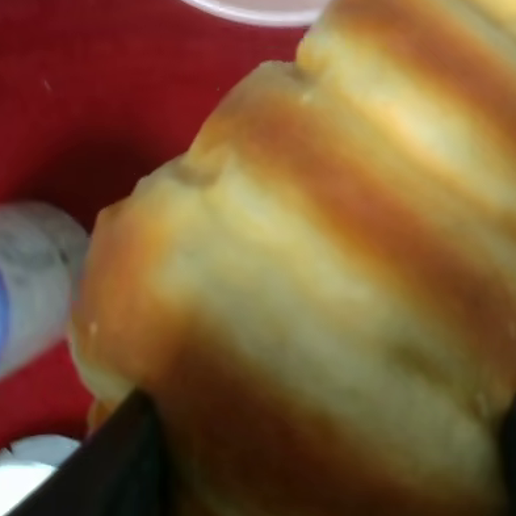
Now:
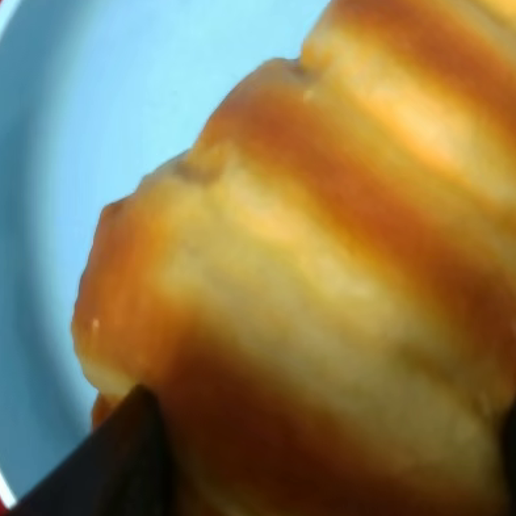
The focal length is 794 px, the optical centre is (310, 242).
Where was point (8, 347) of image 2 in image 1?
hidden
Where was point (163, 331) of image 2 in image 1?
moved
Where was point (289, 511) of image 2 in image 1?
moved
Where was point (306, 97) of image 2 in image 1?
moved
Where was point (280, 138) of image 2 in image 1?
moved
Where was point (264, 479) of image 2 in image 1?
moved
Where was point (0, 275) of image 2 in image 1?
hidden
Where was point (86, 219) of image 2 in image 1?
hidden
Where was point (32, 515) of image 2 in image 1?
on the gripper
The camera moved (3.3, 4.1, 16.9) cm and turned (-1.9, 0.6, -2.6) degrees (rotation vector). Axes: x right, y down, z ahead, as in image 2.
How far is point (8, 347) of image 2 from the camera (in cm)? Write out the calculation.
Match in image 1: hidden, so can't triangulate
Estimated depth ≈ 17.9 cm
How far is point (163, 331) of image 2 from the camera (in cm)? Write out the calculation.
Match in image 1: it moved, so can't triangulate
Estimated depth ≈ 10.1 cm
